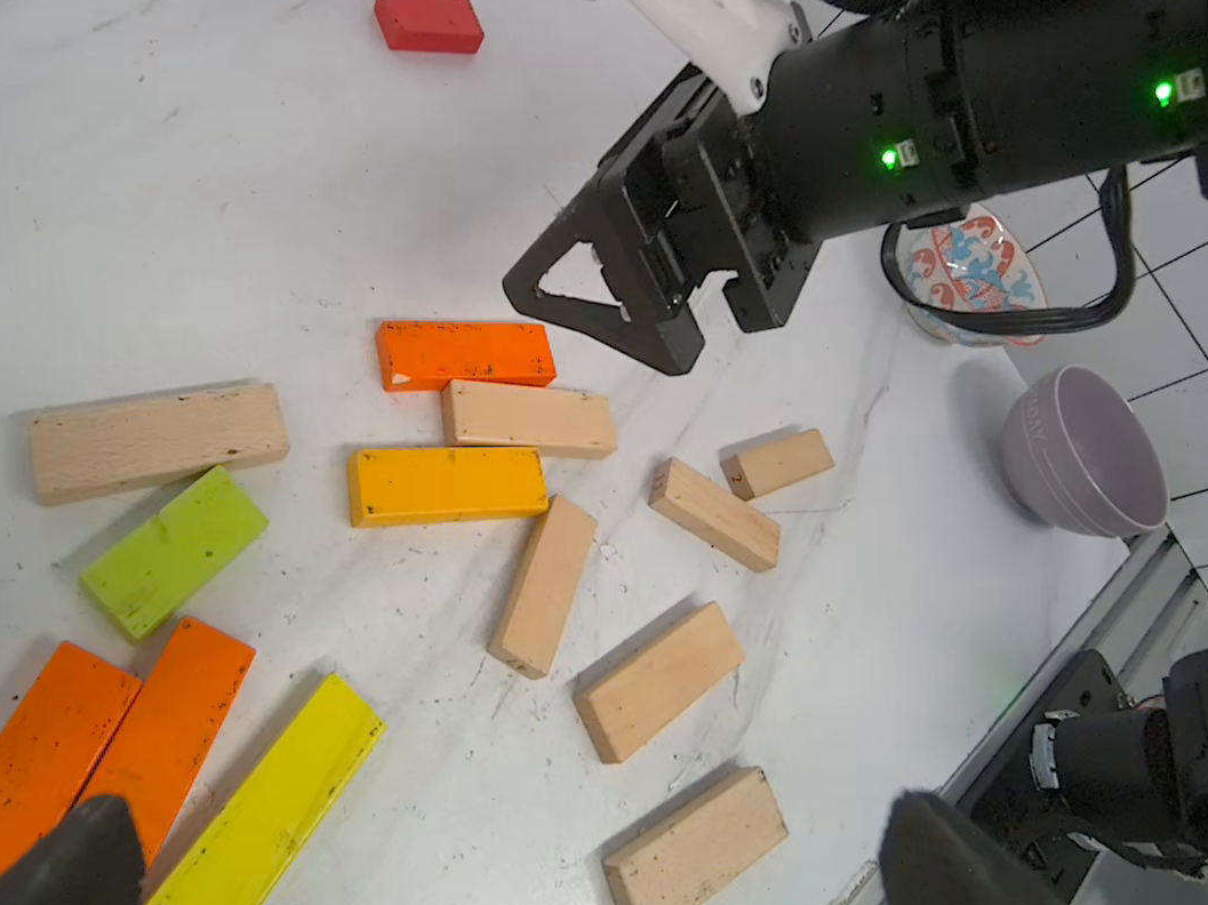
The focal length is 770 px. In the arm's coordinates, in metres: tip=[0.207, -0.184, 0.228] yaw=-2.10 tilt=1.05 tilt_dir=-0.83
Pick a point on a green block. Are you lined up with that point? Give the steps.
Green block: at (175, 552)
Spot straight below the gripper: (208, 839)
Error right in the picture ≈ -0.027 m
Error up in the picture ≈ 0.085 m
Picture right, in the arm's axes = (cos(yaw), sin(yaw)) = (cos(-2.10), sin(-2.10)) = (-0.505, -0.863)
Picture up, in the arm's axes = (-sin(yaw), cos(yaw)) = (0.863, -0.505)
Move = error right · picture right + error up · picture up = -0.027 · (-0.505, -0.863) + 0.085 · (0.863, -0.505) = (0.087, -0.020) m
New position = tip + move = (0.207, -0.184) + (0.087, -0.020) = (0.294, -0.204) m
Length of the move = √(0.087² + (-0.020)²) = 0.089 m
Lined up (within 0.02 m)? 0.089 ≥ 0.02, so no
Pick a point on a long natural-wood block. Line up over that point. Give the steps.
Long natural-wood block: at (137, 442)
Spot straight below the gripper: (208, 839)
Error right in the picture ≈ -0.046 m
Error up in the picture ≈ 0.121 m
Picture right, in the arm's axes = (cos(yaw), sin(yaw)) = (cos(-2.10), sin(-2.10)) = (-0.505, -0.863)
Picture up, in the arm's axes = (-sin(yaw), cos(yaw)) = (0.863, -0.505)
Move = error right · picture right + error up · picture up = -0.046 · (-0.505, -0.863) + 0.121 · (0.863, -0.505) = (0.128, -0.021) m
New position = tip + move = (0.207, -0.184) + (0.128, -0.021) = (0.335, -0.205) m
Length of the move = √(0.128² + (-0.021)²) = 0.130 m
Lined up to begin with (within 0.02 m)? 0.130 ≥ 0.02, so no
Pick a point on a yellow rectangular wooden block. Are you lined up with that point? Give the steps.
Yellow rectangular wooden block: at (472, 481)
Spot straight below the gripper: (208, 839)
Error right in the picture ≈ 0.091 m
Error up in the picture ≈ 0.132 m
Picture right, in the arm's axes = (cos(yaw), sin(yaw)) = (cos(-2.10), sin(-2.10)) = (-0.505, -0.863)
Picture up, in the arm's axes = (-sin(yaw), cos(yaw)) = (0.863, -0.505)
Move = error right · picture right + error up · picture up = 0.091 · (-0.505, -0.863) + 0.132 · (0.863, -0.505) = (0.068, -0.145) m
New position = tip + move = (0.207, -0.184) + (0.068, -0.145) = (0.275, -0.329) m
Length of the move = √(0.068² + (-0.145)²) = 0.160 m
Lined up (within 0.02 m)? 0.160 ≥ 0.02, so no
